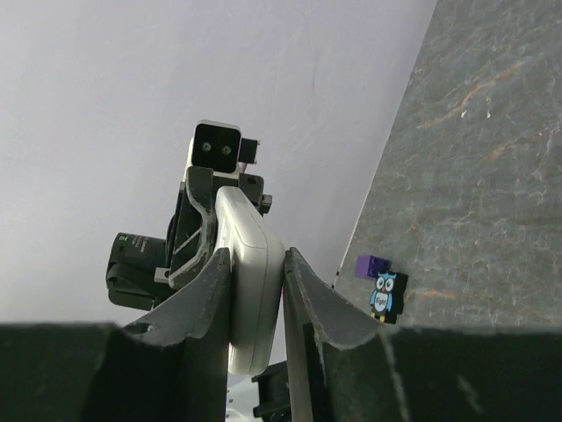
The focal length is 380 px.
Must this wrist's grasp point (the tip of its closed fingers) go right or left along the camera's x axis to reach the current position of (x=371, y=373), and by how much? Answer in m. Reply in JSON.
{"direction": "right", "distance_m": 0.019}

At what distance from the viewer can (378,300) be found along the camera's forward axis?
0.535 meters

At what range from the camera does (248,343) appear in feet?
0.440

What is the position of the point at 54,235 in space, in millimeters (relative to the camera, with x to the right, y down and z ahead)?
(-420, 45, 678)

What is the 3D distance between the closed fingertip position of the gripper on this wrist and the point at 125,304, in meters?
0.271

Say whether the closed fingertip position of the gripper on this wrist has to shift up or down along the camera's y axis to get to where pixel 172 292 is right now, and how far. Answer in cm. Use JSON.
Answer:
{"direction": "down", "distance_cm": 6.0}

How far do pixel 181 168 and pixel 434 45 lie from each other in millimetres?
481

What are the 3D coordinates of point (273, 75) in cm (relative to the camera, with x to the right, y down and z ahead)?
(-1.4, -25.2, 70.4)

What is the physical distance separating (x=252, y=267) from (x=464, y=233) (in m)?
0.384

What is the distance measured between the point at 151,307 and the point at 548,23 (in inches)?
20.11

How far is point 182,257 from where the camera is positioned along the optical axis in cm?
26.4

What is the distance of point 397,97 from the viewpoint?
2.497 feet

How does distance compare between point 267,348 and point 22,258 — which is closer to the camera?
point 267,348

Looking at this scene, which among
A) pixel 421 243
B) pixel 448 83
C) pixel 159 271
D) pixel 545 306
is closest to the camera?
pixel 159 271

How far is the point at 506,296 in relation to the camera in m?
0.369

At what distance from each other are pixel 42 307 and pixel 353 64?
753mm

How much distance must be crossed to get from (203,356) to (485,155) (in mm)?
462

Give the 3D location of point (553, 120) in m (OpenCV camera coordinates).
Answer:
(0.262, -0.087, 0.376)

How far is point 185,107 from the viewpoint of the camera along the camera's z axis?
2.240ft

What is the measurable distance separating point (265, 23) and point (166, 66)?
0.195m

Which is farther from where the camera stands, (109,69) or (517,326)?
(109,69)

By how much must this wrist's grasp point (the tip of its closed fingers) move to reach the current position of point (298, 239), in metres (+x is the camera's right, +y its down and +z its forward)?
(0.043, 0.041, 0.629)

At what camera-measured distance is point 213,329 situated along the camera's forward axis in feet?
0.282

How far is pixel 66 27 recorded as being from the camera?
0.617 m

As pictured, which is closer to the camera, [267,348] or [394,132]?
[267,348]

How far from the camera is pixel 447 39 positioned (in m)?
0.597

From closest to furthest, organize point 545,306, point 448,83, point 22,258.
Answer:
1. point 545,306
2. point 448,83
3. point 22,258
